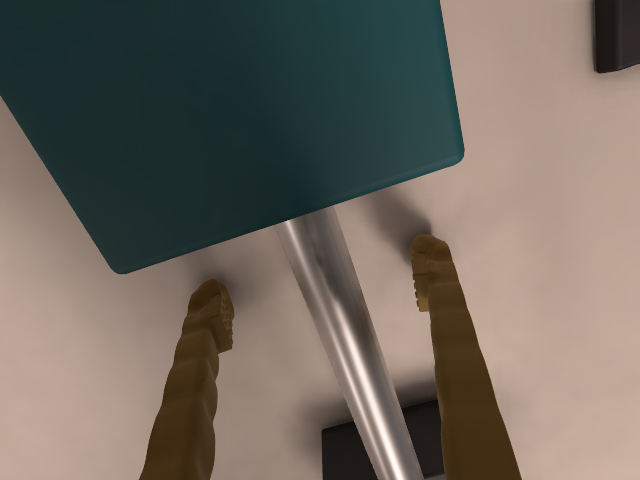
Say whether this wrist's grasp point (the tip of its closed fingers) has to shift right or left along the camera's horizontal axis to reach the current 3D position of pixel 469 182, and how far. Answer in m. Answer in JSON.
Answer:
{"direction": "right", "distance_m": 0.075}

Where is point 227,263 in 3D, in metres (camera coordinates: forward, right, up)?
(0.173, -0.050, -0.013)

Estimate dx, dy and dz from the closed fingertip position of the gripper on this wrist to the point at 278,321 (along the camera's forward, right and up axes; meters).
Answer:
(0.014, -0.024, -0.027)

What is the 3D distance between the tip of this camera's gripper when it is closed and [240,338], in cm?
6.3

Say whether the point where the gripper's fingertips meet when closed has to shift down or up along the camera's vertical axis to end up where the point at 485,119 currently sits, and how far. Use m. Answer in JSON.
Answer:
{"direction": "up", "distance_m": 0.077}

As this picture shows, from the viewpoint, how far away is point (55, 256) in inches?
6.66

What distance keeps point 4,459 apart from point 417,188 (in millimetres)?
329

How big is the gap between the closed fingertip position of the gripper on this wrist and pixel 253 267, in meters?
0.04

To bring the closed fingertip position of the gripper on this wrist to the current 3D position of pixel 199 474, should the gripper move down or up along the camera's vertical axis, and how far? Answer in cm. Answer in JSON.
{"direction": "down", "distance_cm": 3.1}

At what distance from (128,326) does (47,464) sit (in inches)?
5.53

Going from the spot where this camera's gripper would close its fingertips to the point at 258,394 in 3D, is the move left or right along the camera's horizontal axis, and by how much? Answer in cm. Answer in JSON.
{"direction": "left", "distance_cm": 4.0}

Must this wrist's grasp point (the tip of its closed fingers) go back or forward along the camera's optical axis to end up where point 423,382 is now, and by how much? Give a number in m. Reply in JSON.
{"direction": "forward", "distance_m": 0.033}

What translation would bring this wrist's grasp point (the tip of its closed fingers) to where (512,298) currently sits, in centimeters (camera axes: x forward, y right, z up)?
(1.2, 11.1, -1.3)

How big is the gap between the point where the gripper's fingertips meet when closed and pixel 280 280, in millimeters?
22

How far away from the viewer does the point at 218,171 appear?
0.05 meters

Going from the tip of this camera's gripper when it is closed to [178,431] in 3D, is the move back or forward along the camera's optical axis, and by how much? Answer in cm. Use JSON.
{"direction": "back", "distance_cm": 9.4}

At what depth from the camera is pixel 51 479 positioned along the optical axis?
9.08 inches

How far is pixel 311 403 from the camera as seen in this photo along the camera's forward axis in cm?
21.0

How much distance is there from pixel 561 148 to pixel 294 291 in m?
0.15

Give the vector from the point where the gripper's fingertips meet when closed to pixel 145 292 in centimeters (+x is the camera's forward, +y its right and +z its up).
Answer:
(0.6, -9.7, -0.9)
